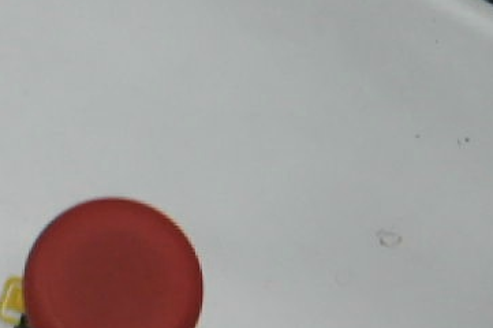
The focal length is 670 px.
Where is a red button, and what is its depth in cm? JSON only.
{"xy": [114, 283], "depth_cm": 13.9}
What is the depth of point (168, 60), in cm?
24.3
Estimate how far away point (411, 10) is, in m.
0.27
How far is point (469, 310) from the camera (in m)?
0.24
